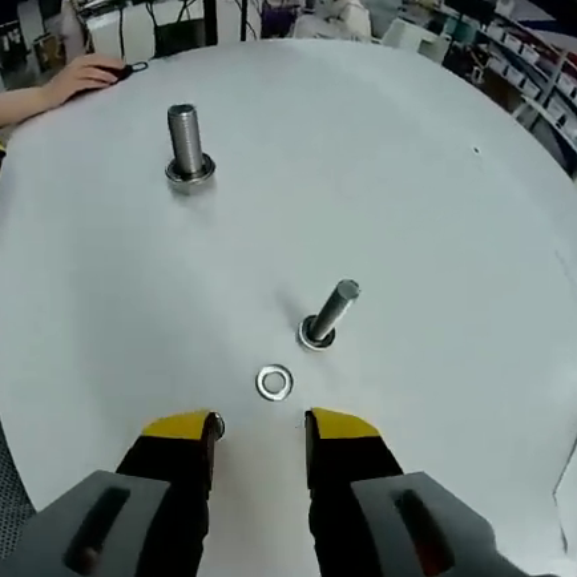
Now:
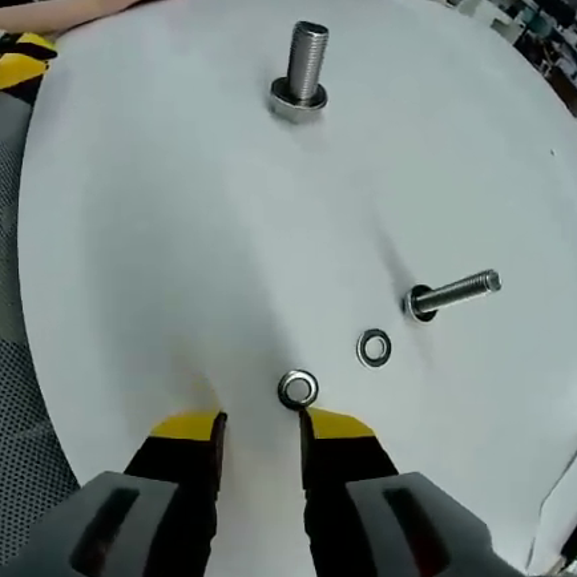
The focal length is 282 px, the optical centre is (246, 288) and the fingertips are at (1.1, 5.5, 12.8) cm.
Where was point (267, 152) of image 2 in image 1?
[166, 225]
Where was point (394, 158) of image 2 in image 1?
[283, 205]
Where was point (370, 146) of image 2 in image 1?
[258, 200]
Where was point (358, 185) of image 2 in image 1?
[246, 238]
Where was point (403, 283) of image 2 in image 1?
[297, 318]
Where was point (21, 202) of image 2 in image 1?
out of view
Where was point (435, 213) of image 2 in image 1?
[328, 246]
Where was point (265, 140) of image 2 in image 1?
[164, 215]
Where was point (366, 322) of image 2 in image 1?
[262, 359]
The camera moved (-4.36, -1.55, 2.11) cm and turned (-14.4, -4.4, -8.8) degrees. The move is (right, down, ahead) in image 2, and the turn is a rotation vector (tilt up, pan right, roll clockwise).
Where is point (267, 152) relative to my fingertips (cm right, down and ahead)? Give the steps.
Same point in image 1: (166, 225)
Lens distortion: too large to triangulate
Estimated depth ≈ 15.3 cm
Right of the camera ≈ 1.3 cm
Down from the camera ≈ -8.1 cm
From the fingertips = (right, down, depth) − fingertips = (1.3, -8.1, 15.3) − (1.1, 5.5, 12.8) = (0.2, -13.6, 2.5) cm
Between the fingers? no
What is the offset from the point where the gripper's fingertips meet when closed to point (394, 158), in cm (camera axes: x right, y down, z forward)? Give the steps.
Same point in image 1: (283, 205)
Lens distortion: too large to triangulate
Estimated depth ≈ 15.4 cm
Right of the camera ≈ 9.8 cm
Down from the camera ≈ -8.6 cm
From the fingertips = (right, down, depth) − fingertips = (9.8, -8.6, 15.4) − (1.1, 5.5, 12.8) = (8.7, -14.1, 2.6) cm
Between the fingers? no
